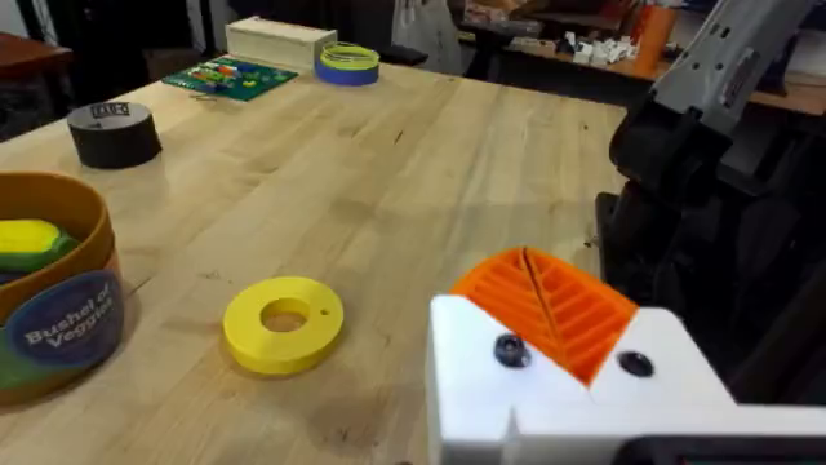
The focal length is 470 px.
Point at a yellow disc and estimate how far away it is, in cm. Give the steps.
Pixel: (279, 350)
Endpoints: (223, 325), (341, 325)
Apparent span = 341 - 223 = 118 px
Physical span: about 8.5 cm
Depth = focal length * physical span / apparent span = 470 * 8.5 / 118 = 33.9 cm
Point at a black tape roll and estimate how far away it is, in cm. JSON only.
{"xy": [112, 124], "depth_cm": 52.8}
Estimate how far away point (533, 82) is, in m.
2.007
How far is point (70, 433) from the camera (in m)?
0.285
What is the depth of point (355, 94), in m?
0.804
